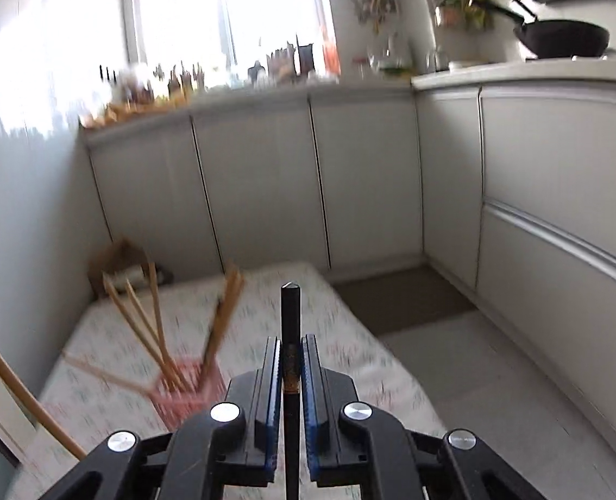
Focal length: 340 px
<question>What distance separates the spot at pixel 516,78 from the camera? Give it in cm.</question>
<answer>The spot at pixel 516,78 sits about 58.6 centimeters away.</answer>
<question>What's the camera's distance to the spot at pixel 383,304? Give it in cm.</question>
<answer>Estimated at 119.4 centimeters.</answer>
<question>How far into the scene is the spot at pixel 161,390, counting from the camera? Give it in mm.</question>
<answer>It's roughly 349 millimeters from the lens.</answer>
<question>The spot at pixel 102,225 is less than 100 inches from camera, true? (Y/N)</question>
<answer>Y</answer>
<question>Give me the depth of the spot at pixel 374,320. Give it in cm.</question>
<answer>Looks like 111.8 centimeters.</answer>
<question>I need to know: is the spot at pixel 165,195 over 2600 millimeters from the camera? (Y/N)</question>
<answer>N</answer>
